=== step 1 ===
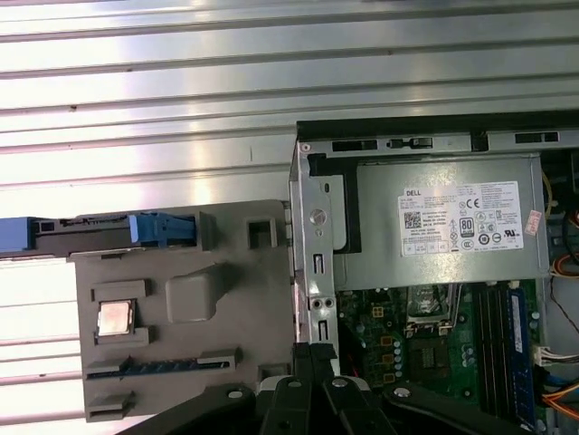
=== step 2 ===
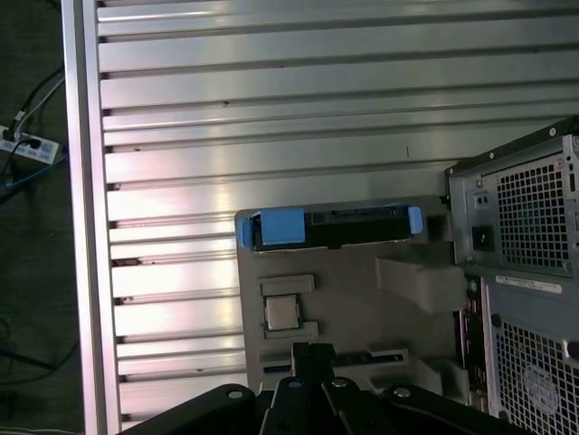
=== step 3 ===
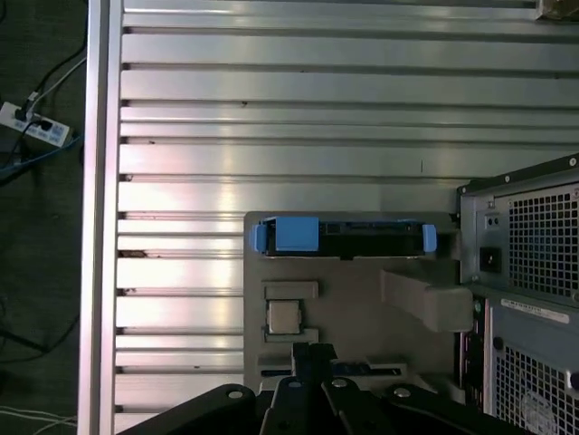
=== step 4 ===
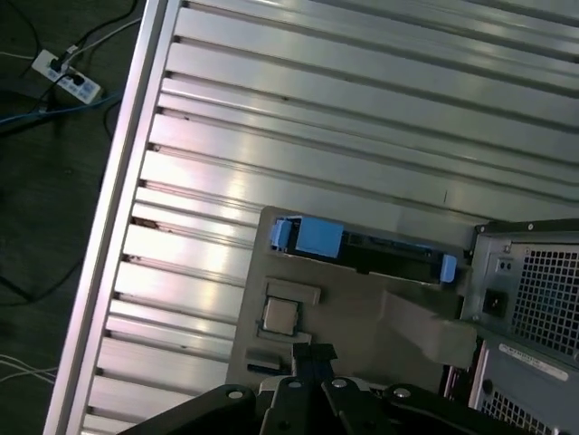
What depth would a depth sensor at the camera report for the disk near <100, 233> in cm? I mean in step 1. 22.2 cm.
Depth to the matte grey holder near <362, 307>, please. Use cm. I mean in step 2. 37.0 cm.
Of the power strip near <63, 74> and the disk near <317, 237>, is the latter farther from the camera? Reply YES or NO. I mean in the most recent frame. NO.
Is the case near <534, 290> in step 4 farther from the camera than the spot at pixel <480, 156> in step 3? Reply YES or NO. NO.
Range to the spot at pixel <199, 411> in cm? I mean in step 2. 9.7 cm.
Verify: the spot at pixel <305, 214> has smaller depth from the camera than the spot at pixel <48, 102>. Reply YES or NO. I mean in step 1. YES.
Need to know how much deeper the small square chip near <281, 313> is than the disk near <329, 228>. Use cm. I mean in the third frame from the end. 13.4 cm.
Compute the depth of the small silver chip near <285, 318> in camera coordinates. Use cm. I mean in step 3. 35.8 cm.
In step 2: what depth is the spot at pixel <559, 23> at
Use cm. 39.6 cm.
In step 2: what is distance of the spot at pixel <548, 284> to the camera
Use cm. 24.2 cm.
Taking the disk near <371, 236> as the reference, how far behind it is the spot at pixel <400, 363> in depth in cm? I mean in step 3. 12.3 cm.
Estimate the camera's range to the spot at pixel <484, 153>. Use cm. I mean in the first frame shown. 21.8 cm.
